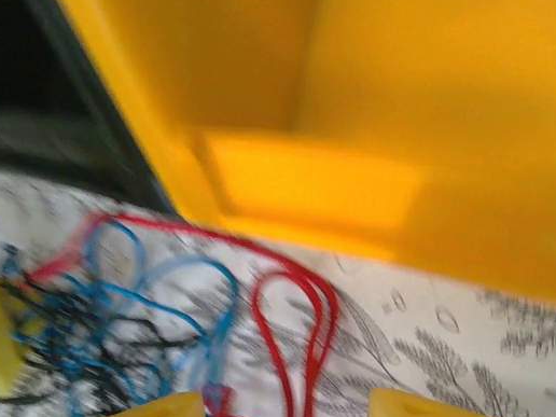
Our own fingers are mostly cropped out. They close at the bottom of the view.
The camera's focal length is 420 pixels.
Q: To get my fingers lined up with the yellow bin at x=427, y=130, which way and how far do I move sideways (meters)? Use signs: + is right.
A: +0.038
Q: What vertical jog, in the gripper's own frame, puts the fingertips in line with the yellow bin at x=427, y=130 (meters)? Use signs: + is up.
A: +0.053
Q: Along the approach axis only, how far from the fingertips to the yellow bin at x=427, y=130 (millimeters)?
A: 43
